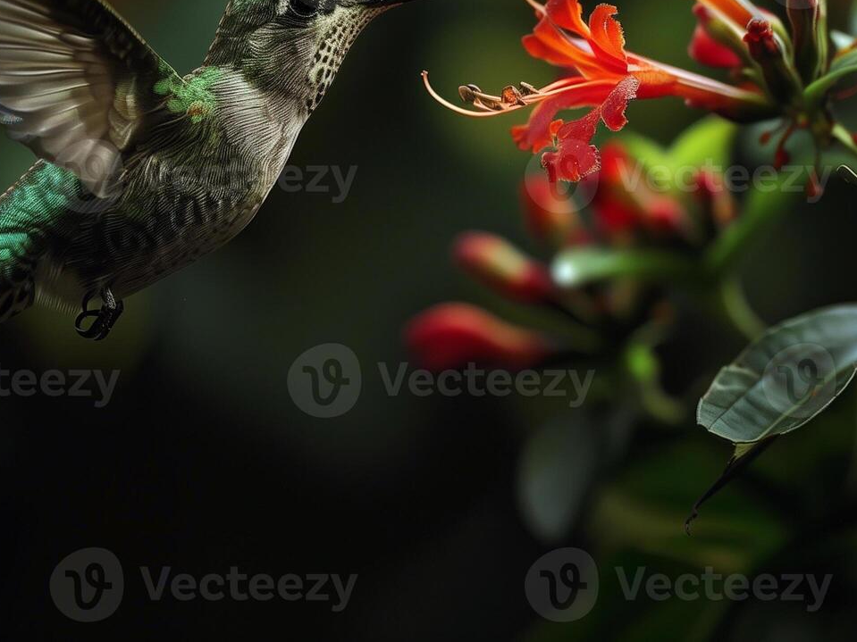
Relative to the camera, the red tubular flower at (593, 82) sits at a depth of 23.2 centimeters.
